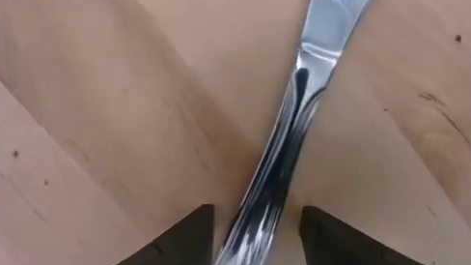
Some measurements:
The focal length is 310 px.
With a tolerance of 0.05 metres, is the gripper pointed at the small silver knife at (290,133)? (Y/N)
Y
